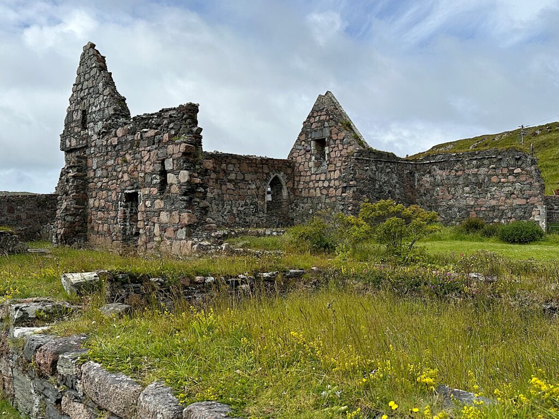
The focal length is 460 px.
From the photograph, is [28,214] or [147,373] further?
[28,214]

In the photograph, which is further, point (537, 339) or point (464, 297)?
point (464, 297)

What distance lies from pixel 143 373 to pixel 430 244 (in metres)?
12.4

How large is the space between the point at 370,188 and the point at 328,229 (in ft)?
16.9

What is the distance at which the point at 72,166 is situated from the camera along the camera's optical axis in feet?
48.1

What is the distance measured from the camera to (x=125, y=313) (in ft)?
18.5

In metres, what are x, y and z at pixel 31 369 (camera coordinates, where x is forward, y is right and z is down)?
(5.00, -2.69, 1.73)

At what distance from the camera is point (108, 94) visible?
45.8ft

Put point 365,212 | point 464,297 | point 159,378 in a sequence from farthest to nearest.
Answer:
point 365,212
point 464,297
point 159,378

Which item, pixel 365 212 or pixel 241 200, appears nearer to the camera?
pixel 365 212

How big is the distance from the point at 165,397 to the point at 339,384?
127 cm

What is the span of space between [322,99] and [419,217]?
936 centimetres

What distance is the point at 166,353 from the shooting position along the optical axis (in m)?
4.19

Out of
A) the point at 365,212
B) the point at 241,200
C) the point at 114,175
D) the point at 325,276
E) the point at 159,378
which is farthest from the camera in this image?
the point at 241,200

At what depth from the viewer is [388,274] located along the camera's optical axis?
8.20 m

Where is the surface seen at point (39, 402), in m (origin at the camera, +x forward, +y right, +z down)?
(5.02, -2.61, 2.10)

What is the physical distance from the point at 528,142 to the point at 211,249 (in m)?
55.2

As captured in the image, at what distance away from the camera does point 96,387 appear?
3.85 meters

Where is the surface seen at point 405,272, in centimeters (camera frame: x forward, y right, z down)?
(828, 225, 113)

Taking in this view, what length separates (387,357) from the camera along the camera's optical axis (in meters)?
3.91

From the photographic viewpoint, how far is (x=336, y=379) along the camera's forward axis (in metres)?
3.49

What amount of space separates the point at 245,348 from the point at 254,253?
6180mm

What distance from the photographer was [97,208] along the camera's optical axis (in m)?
14.3
